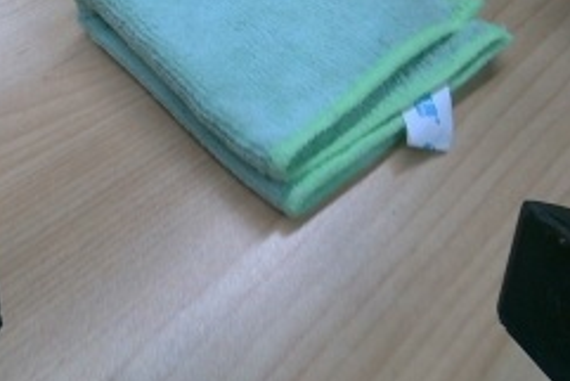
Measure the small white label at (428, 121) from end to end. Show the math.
True size ≈ 1.9 cm
Edges: (428, 95), (428, 147)
Size in the image = 147 − 95 = 52 px
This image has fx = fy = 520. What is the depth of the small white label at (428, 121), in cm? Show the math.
Distance from the camera = focal length × true size ÷ size in the image = 520 × 1.9 ÷ 52 = 19.0 cm
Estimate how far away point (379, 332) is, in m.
0.150
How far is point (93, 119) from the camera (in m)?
0.187
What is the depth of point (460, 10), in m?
0.199
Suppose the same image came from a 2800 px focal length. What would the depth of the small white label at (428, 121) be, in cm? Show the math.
Distance from the camera = focal length × true size ÷ size in the image = 2800 × 1.9 ÷ 52 = 102.3 cm
